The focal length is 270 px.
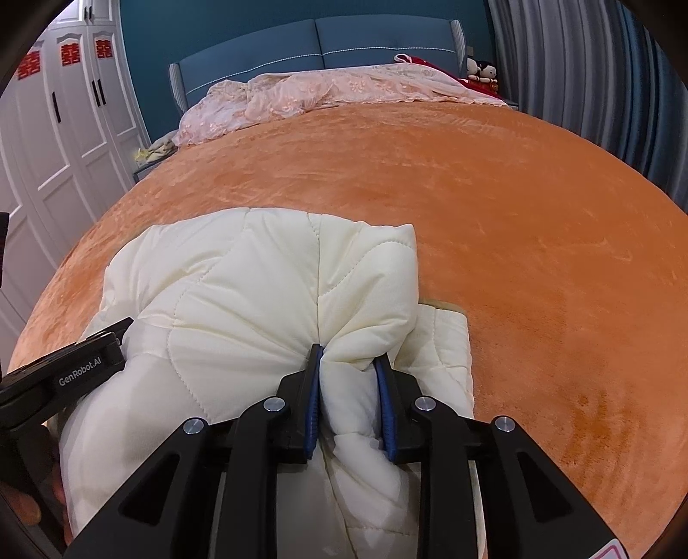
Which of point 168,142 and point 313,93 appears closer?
point 313,93

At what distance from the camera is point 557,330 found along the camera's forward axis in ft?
0.429

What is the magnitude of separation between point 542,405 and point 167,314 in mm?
199

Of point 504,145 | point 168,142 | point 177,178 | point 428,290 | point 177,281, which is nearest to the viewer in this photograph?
point 177,281

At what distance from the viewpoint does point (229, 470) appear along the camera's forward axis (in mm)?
48

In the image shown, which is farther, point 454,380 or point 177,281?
point 177,281

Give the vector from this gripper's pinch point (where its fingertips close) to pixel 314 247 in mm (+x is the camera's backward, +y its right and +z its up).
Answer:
(-1, -17, 57)

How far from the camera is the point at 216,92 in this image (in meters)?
1.044

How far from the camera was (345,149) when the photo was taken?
0.447 m

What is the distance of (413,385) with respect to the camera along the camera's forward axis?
88 mm

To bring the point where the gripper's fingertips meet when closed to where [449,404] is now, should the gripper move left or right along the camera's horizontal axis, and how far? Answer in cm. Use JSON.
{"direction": "right", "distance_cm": 4.1}

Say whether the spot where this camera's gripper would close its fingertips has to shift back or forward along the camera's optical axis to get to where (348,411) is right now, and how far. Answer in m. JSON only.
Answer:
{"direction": "back", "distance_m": 0.041}

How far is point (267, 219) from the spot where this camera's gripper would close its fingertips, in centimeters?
8.7

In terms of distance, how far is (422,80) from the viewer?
3.313 ft

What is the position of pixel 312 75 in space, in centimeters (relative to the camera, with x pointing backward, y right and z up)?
(-101.6, -17.1, 106.8)

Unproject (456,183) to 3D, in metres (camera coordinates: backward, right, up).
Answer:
(-0.291, 0.135, 0.130)

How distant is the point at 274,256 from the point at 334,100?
4.018 feet

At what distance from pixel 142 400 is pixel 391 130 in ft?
2.103

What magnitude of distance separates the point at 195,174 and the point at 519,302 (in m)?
0.692

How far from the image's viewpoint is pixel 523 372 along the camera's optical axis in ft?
0.392

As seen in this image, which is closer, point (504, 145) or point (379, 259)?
point (379, 259)

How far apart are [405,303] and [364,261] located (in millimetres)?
26

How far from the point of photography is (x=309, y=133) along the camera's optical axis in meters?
0.604

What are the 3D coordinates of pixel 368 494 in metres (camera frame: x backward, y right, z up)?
(-0.068, 0.007, -0.068)

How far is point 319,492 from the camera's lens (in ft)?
0.238

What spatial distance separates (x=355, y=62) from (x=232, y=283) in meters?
1.741

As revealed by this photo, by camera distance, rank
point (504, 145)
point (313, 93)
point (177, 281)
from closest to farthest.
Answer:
1. point (177, 281)
2. point (504, 145)
3. point (313, 93)
